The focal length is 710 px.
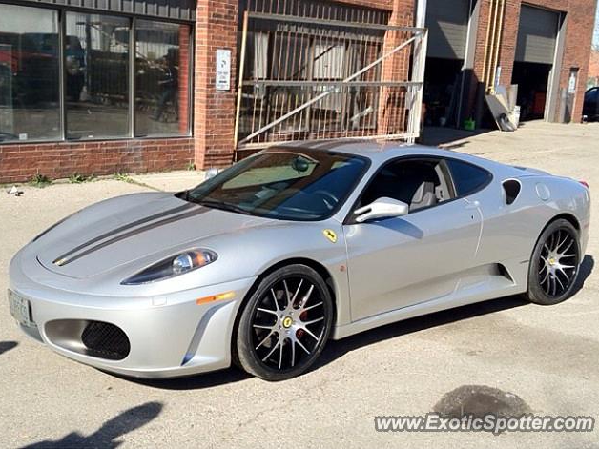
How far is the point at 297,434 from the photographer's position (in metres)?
3.68

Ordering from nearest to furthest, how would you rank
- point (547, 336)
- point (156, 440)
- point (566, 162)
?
point (156, 440), point (547, 336), point (566, 162)

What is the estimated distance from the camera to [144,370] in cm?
382

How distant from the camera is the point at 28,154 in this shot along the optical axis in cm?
976

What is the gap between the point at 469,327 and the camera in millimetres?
5444

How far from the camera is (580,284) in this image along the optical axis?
6.78 metres

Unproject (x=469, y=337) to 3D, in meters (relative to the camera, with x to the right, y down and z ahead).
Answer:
(1.24, 0.83, 5.21)

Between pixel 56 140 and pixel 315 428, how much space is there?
757 centimetres

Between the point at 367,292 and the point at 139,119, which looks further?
the point at 139,119

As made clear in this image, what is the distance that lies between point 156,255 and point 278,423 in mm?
1162

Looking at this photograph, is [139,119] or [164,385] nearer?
[164,385]

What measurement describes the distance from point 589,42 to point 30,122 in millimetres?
23878

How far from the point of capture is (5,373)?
4260 mm

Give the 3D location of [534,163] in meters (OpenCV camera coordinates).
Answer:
(5.10, -1.32, 15.47)

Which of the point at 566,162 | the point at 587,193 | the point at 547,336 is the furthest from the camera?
the point at 566,162

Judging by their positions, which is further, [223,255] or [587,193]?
[587,193]

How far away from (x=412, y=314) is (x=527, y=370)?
2.74 feet

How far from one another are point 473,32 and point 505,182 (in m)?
16.9

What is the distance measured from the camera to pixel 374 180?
493cm

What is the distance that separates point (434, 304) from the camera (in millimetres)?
5089

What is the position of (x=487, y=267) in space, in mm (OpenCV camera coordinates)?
(1444, 329, 5467)

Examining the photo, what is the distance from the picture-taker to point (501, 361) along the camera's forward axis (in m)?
4.78

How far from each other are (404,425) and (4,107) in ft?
25.4
